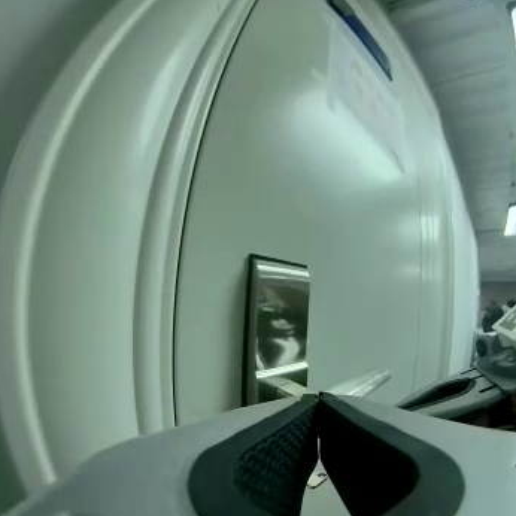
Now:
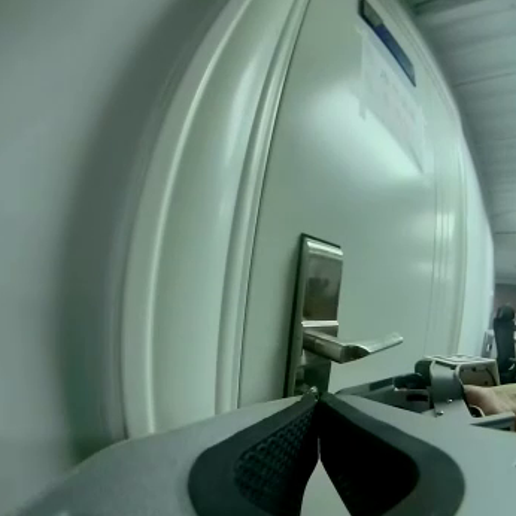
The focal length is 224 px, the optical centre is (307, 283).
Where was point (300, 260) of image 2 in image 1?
[250, 286]
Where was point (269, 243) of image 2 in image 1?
[204, 269]
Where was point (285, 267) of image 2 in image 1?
[229, 294]
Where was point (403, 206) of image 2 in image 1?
[383, 210]
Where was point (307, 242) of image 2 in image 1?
[259, 265]
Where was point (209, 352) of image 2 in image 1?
[130, 418]
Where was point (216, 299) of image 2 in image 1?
[130, 351]
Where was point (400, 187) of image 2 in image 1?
[379, 188]
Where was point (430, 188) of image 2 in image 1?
[413, 189]
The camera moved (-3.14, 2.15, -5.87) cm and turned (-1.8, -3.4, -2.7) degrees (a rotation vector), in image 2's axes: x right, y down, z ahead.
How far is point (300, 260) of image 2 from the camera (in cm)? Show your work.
Match in image 1: (250, 286)
Lens distortion: small
Corrected for the turn = (250, 286) rotated by (1.8, 3.4, 2.7) degrees = (264, 277)
Disparity in x = 264 - 300 = -36 px
Pixels from centre = 264 - 307 = -43 px
Depth = (focal length * move right - pixels from centre * move ahead) / disparity = (224 * (-3.14) - (-43) * (-5.87)) / (-36) = (-703.36 - 252.41) / (-36) = -955.77 / (-36) = 26.5 cm
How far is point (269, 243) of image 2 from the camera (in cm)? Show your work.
Match in image 1: (204, 269)
Lens distortion: too large to triangulate
Depth ~ 23.5 cm
